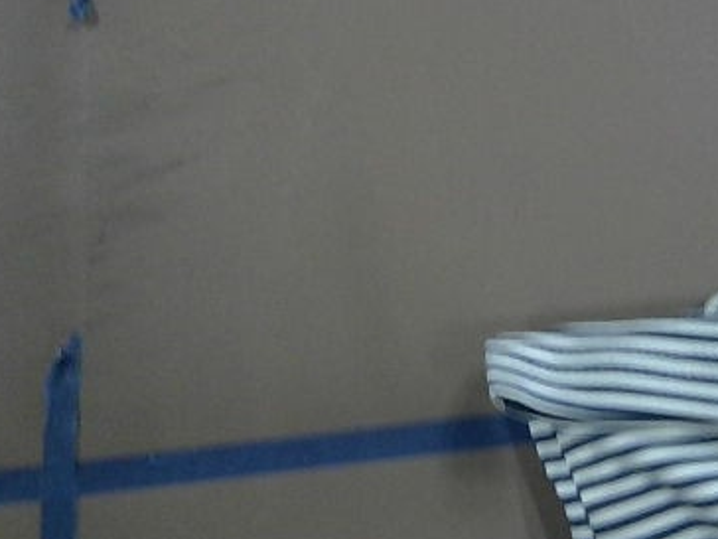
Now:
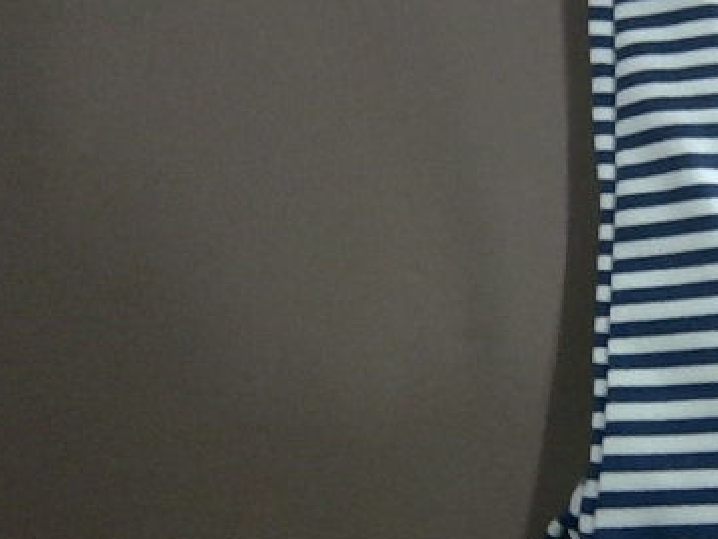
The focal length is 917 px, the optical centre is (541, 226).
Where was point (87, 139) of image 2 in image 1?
out of view
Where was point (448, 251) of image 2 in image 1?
out of view
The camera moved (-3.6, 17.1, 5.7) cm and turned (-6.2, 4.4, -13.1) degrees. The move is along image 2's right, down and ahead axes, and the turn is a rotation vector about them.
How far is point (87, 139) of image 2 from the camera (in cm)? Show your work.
In image 1: out of view, so can't triangulate
Depth ≈ 17.7 cm
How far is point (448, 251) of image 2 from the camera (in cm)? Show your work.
In image 1: out of view, so can't triangulate
Depth ≈ 18.3 cm
